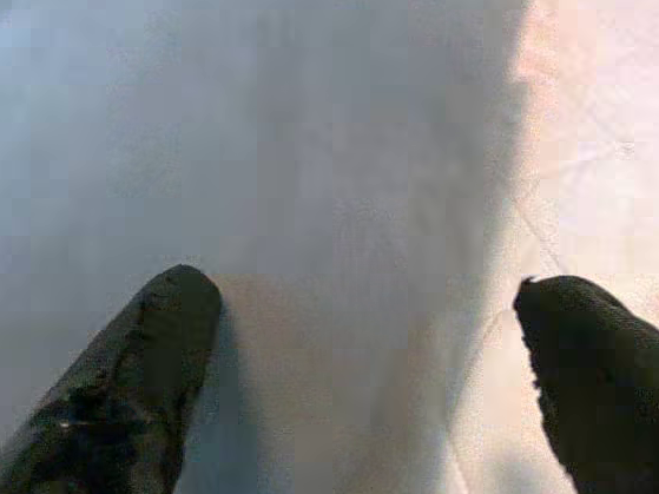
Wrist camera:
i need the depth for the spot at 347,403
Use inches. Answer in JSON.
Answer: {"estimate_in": 4.3}
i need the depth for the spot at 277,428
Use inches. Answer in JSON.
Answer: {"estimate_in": 4.1}
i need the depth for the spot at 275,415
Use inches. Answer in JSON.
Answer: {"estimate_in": 4.1}
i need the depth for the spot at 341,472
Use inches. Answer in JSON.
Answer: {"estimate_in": 4.0}
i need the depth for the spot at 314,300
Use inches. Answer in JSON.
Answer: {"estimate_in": 4.6}
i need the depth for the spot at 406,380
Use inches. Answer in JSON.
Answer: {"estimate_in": 4.5}
